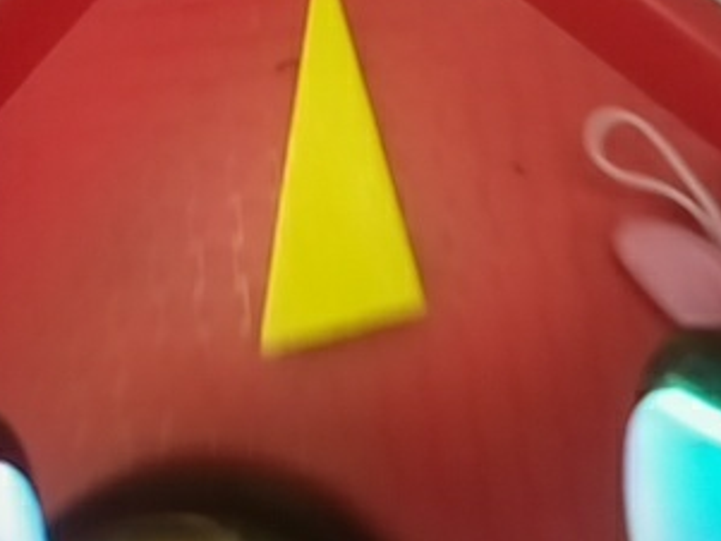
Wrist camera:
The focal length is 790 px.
depth of the spot at pixel (x=334, y=539)
I need it in cm. Round it. Tell me briefly.
The depth is 15 cm.
What distance is the spot at pixel (x=686, y=223) from the camera at? I need it in cm. Round it. Tell me briefly.
The camera is 15 cm from the spot at pixel (x=686, y=223).
In this picture, how far from the camera is the spot at pixel (x=578, y=22)? I need it in cm. Round it. Tell me briefly.
15 cm from the camera.
What is the depth value of the spot at pixel (x=410, y=53)? I need it in cm. Round it. Tell me briefly.
Maybe 15 cm.
From the camera, how far is the spot at pixel (x=250, y=412)? I need it in cm. Round it. Tell me briefly.
15 cm, roughly.
how far is the spot at pixel (x=250, y=412) from the spot at pixel (x=501, y=49) in real life
I need it in cm. Round it. Tell me briefly.
About 9 cm, straight-line.
